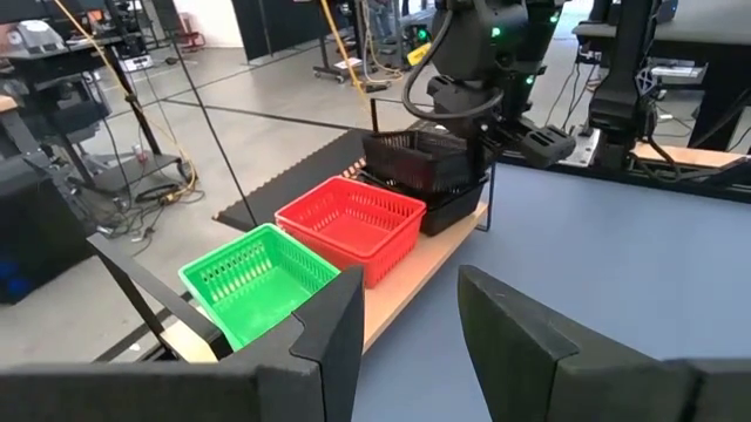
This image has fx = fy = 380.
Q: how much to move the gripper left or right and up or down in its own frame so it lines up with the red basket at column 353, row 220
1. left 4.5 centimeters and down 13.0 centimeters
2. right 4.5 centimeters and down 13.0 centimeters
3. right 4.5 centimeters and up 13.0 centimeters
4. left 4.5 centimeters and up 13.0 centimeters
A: 1
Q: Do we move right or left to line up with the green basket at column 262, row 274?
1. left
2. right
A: 1
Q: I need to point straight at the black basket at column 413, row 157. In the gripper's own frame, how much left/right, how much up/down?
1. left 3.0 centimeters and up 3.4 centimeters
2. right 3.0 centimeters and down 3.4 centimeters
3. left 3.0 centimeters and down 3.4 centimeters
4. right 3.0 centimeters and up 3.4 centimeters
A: 2
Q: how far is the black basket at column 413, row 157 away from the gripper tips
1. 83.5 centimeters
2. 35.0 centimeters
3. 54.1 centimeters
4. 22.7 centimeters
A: 2
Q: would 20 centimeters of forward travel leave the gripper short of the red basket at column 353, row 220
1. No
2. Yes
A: 2
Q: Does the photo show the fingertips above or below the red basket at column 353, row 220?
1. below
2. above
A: 1
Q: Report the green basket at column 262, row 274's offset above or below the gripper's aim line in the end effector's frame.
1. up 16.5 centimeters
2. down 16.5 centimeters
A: 2
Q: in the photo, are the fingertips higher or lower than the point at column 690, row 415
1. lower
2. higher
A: 2
